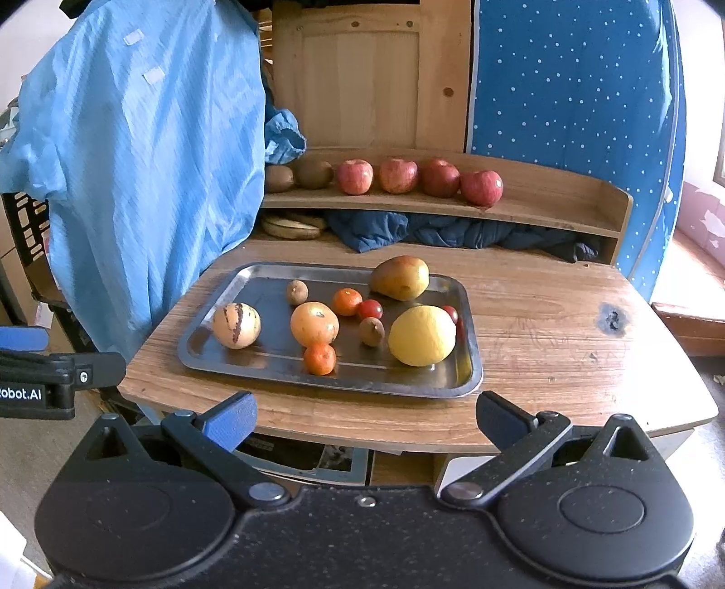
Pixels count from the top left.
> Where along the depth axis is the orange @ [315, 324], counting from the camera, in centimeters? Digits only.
32.0
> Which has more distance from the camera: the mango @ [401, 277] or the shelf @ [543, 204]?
shelf
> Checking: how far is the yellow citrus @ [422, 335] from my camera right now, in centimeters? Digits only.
29.8
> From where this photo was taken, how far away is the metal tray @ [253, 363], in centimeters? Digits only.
32.2
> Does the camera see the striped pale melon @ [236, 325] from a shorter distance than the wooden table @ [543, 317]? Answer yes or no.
yes
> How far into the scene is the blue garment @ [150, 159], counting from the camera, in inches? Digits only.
12.7
